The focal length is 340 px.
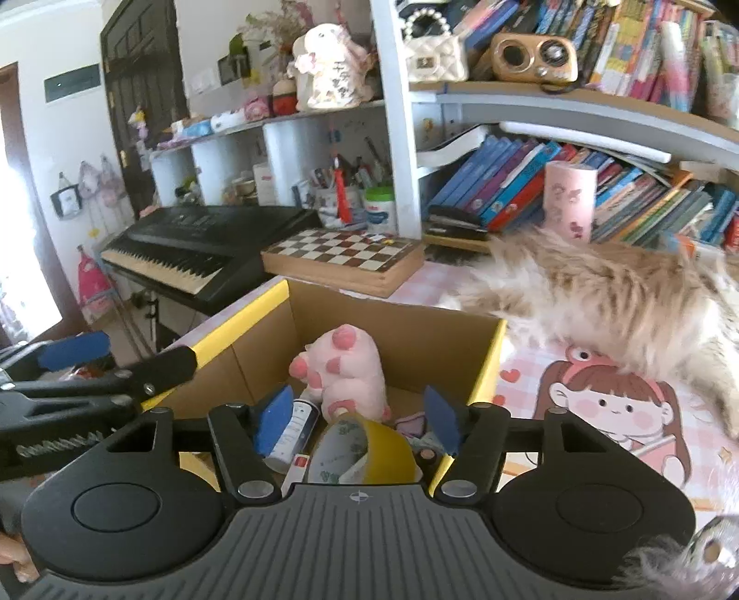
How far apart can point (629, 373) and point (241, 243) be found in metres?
0.75

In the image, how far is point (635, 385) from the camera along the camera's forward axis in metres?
0.30

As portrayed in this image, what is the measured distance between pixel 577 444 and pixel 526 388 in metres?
0.30

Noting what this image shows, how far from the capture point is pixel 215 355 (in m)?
0.30

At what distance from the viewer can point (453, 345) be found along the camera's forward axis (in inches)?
11.51

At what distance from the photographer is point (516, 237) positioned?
440mm

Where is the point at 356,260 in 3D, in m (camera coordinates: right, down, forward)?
(-0.001, -0.077, 0.561)

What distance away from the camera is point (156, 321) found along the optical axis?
1.26 meters

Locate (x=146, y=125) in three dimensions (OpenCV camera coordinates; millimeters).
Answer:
(-1196, -1032, 1492)

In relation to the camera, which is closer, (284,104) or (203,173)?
(284,104)

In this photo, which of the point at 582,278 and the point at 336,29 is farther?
the point at 336,29

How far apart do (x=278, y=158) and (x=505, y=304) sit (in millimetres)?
691

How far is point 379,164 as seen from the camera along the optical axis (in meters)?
0.81

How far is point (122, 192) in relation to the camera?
1961 mm

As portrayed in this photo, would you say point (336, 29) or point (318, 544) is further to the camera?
point (336, 29)

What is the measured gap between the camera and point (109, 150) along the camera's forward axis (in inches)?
70.12

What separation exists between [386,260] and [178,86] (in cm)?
144.7

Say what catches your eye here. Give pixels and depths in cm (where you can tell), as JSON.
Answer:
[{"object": "chessboard box", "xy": [344, 259], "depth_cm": 56.7}, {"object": "yellow tape roll", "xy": [365, 450]}, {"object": "black keyboard", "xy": [203, 249], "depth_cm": 76.7}, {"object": "white spray bottle", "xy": [293, 434]}, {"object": "fluffy cat", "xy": [614, 300], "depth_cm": 31.4}, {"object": "pink plush paw toy", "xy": [349, 369], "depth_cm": 29.5}]
